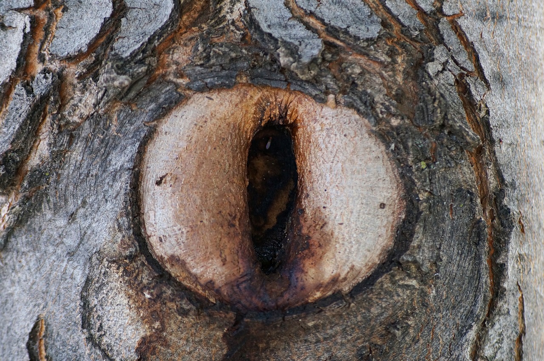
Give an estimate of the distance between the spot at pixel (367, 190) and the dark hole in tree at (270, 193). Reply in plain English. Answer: approx 70mm
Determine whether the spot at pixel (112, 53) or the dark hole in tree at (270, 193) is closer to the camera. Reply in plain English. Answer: Going with the spot at pixel (112, 53).
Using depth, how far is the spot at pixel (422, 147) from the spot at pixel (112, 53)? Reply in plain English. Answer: Around 152mm.
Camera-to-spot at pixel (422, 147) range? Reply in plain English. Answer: Around 220mm.
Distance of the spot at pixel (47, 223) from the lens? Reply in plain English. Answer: Estimated at 222mm.
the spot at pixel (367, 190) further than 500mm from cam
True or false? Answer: False
